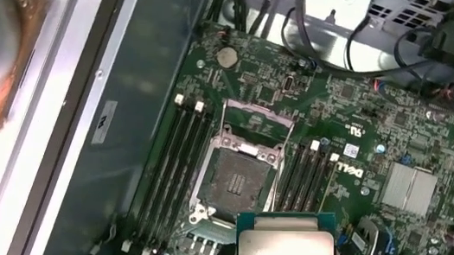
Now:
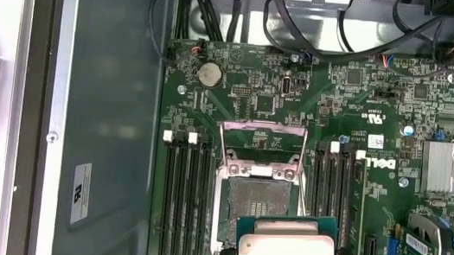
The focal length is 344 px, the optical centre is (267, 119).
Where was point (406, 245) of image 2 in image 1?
[351, 241]
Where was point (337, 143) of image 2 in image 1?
[317, 143]
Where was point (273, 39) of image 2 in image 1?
[287, 42]
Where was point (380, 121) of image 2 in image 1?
[359, 134]
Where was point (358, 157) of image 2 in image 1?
[331, 159]
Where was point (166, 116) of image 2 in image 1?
[181, 82]
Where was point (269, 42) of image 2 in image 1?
[283, 44]
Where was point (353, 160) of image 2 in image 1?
[327, 160]
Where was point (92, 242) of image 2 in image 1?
[100, 164]
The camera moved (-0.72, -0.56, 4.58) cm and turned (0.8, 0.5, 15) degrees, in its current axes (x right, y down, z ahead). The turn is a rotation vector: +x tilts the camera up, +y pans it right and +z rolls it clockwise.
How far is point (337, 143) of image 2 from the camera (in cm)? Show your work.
In image 1: (317, 143)
Lens distortion: small
Without the rotation = (317, 143) rotated by (-0.8, -0.5, -15) degrees = (319, 134)
Shift in x = 319 - 337 = -18 px
Pixels from centre = 319 - 267 = 52 px
Depth = (focal length * move right - pixels from centre * move ahead) / shift = (344 * (-0.72) - 52 * 4.58) / (-18) = (-247.68 - 238.16) / (-18) = -485.84 / (-18) = 27.0 cm
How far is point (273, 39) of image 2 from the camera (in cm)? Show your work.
In image 1: (287, 42)
Lens distortion: small
Without the rotation = (287, 42) rotated by (-0.8, -0.5, -15) degrees = (264, 45)
Shift in x = 264 - 273 = -9 px, too small to triangulate
Depth ≈ 30.8 cm
